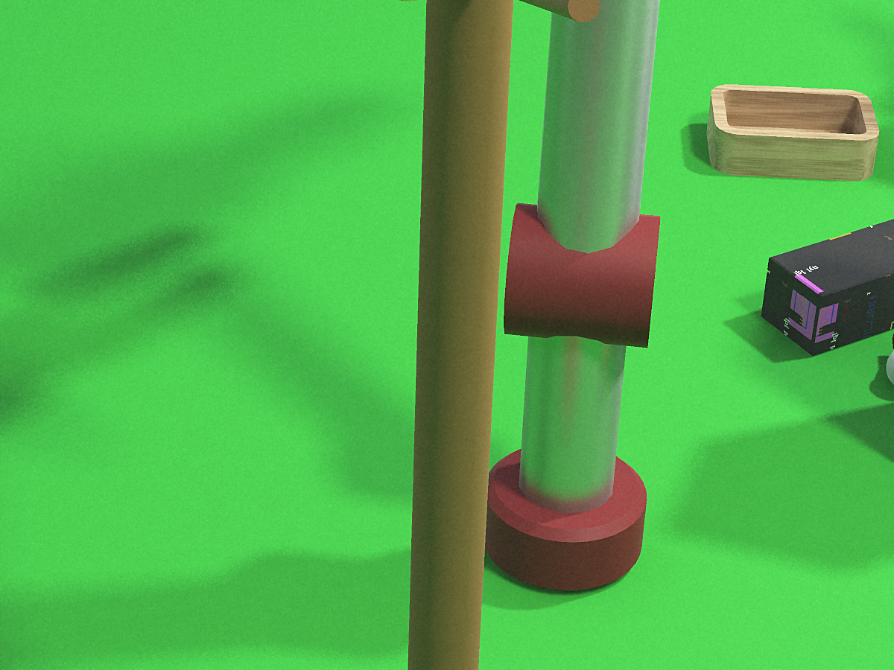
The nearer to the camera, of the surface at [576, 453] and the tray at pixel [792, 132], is the surface at [576, 453].
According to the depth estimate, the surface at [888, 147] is 1.3 metres from the camera.
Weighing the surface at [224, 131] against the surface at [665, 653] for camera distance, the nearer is the surface at [665, 653].
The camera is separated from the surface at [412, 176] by 1.2 metres.
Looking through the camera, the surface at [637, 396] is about 1.1 metres away.
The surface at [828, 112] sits 1.3 metres from the camera.
